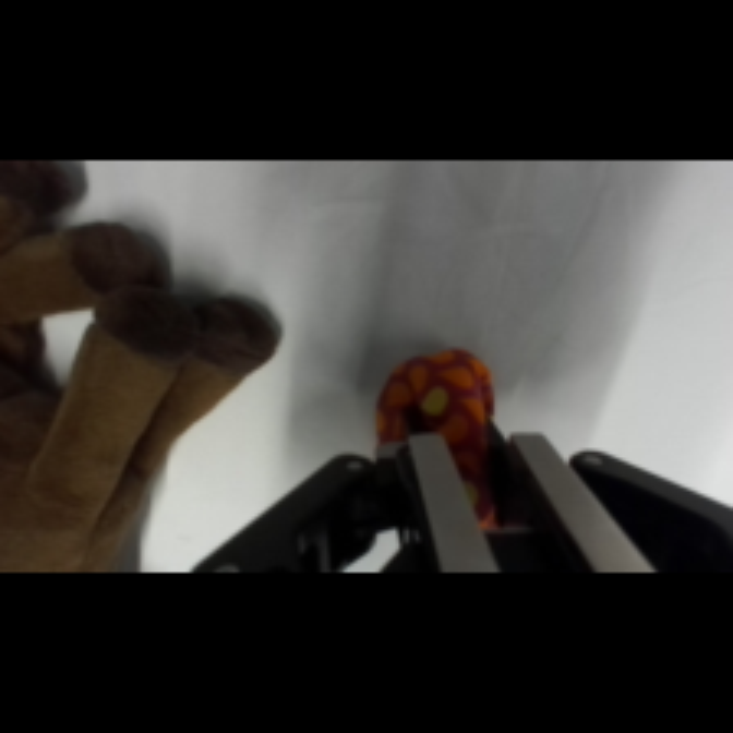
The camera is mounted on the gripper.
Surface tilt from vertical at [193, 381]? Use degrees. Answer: 68
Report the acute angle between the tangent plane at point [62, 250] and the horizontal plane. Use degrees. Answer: 20
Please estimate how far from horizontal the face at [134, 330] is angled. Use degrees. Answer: 25
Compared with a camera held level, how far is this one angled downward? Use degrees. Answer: 74
